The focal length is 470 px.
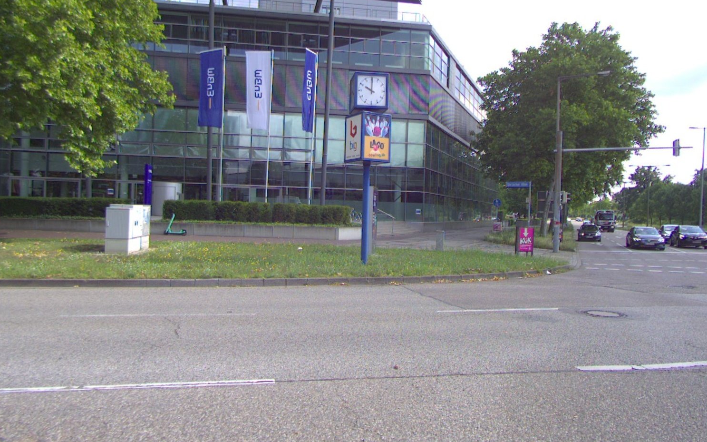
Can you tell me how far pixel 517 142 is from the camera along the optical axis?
34.1m

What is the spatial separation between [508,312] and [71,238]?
21.6m

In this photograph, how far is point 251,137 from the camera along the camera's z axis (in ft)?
125

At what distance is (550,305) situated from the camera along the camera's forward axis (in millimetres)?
10519

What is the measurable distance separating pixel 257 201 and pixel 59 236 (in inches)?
659

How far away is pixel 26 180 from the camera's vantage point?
112 ft

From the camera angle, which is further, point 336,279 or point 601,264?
point 601,264

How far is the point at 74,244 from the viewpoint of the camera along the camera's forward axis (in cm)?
1937

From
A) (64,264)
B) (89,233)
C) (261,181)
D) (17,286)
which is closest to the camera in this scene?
(17,286)

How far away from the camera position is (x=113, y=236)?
2356cm

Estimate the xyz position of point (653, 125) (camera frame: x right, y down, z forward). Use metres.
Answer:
(21.09, -6.47, 34.72)

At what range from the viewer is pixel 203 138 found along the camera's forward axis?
3696 centimetres

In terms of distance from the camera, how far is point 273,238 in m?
25.2

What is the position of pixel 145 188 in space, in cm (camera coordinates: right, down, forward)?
(-1668, -248, 3616)

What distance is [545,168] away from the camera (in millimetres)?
42887

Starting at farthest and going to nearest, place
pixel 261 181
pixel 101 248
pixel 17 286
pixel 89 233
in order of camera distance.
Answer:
pixel 261 181
pixel 89 233
pixel 101 248
pixel 17 286

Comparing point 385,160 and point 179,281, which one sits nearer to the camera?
point 179,281

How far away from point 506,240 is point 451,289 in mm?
23841

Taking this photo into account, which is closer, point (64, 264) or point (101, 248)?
point (64, 264)

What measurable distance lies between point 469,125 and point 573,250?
2806cm

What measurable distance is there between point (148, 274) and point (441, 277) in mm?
7967

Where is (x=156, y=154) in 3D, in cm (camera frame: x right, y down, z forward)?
(-1585, -512, 3636)

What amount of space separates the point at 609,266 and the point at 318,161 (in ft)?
75.1
